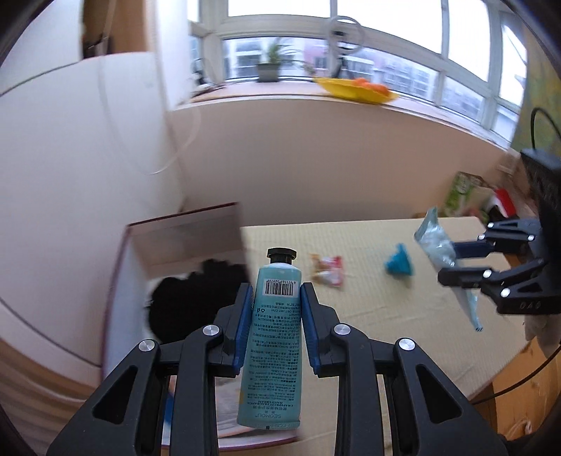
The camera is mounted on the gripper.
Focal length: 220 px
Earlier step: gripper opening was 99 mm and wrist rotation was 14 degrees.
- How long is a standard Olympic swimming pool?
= 50 metres
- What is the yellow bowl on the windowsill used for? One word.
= Holding
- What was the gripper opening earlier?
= The gripper opening was 99 mm.
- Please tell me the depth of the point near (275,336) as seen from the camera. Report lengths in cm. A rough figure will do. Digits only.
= 10
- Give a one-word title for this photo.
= Robotics
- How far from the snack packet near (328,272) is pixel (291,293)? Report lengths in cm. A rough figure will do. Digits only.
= 24
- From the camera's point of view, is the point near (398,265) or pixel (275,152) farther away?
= pixel (275,152)
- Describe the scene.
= A dark gripper holds a teal bottle with a black cap over a pale table, beside an open box with a black item in it. Another robot arm on the right grips a shiny, pale blue packet. Behind the table, a windowsill holds a yellow bowl of orange fruit and a potted plant.
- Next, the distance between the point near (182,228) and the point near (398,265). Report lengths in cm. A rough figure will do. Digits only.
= 35
